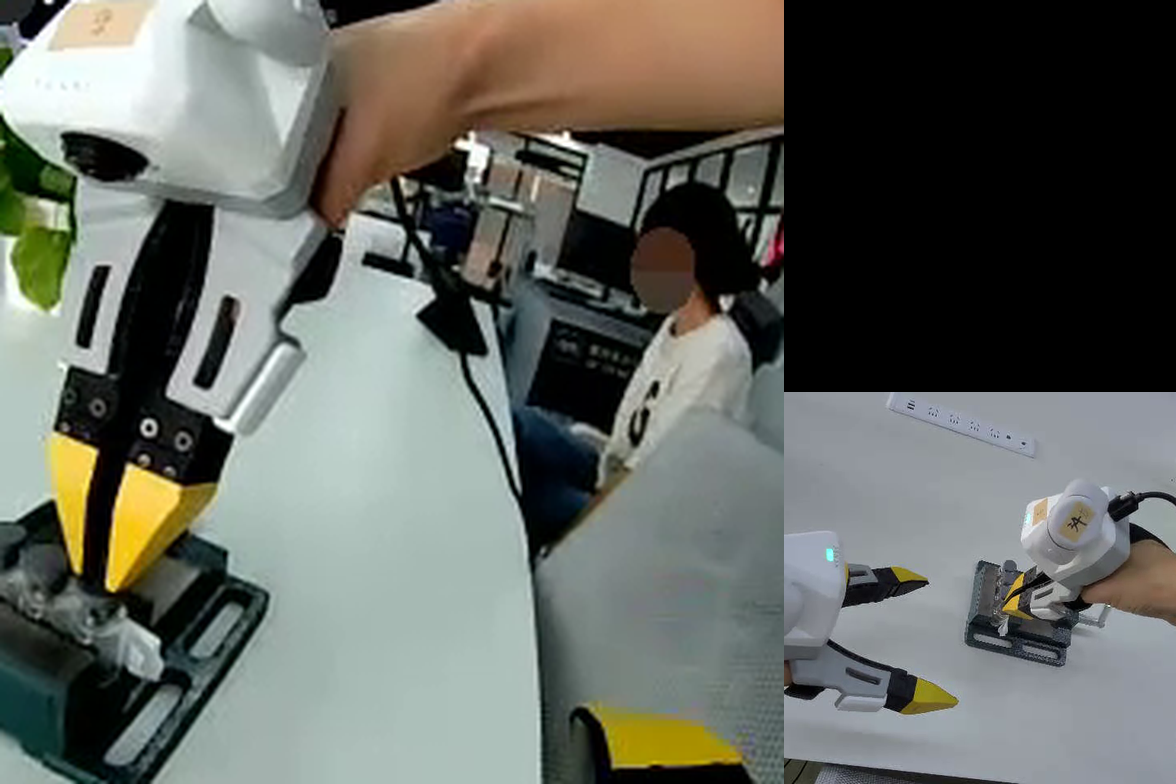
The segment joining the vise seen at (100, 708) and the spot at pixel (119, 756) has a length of 2.1 centimeters.
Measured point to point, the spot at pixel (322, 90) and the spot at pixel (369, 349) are 78.2 centimeters apart.
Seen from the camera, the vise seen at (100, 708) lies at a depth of 20.5 centimeters.
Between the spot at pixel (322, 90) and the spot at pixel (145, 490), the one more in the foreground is the spot at pixel (322, 90).
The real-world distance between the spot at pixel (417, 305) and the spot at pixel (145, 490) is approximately 130.3 centimeters.
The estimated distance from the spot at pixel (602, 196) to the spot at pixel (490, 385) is 526.1 centimeters.
